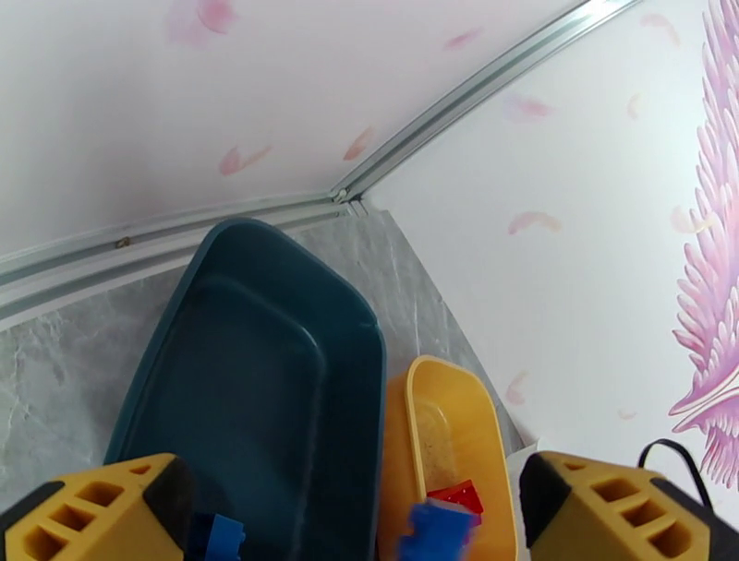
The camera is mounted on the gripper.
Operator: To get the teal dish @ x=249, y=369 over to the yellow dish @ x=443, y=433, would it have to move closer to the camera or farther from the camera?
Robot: farther
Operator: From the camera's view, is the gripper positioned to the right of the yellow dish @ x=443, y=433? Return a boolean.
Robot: false
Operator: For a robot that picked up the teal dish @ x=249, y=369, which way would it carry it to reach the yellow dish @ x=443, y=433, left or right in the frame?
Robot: right
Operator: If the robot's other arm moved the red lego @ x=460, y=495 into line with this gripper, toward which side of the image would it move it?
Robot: left
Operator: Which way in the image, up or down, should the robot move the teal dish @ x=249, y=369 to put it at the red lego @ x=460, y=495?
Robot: down
